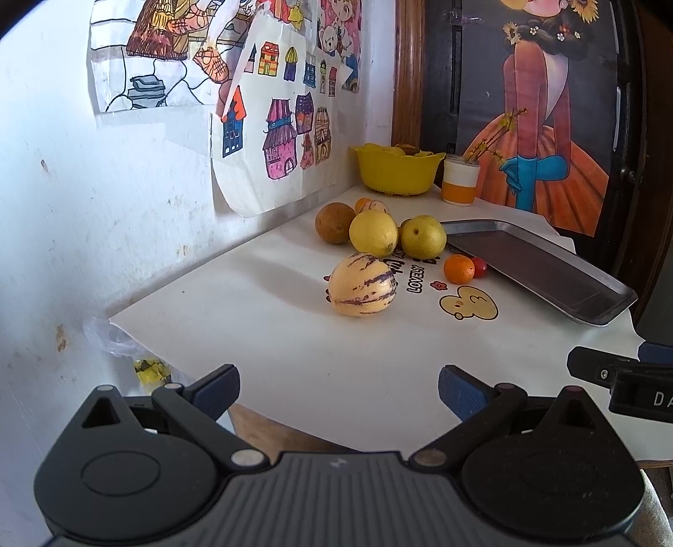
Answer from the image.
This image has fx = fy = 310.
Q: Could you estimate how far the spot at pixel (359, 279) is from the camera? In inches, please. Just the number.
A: 9.1
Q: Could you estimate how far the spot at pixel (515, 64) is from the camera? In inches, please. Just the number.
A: 26.6
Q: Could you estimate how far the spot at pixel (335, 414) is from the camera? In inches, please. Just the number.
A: 6.7
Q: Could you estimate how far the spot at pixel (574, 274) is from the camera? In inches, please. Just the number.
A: 13.7
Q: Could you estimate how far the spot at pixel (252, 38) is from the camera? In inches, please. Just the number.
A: 9.7
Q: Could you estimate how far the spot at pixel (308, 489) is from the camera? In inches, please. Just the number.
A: 2.0
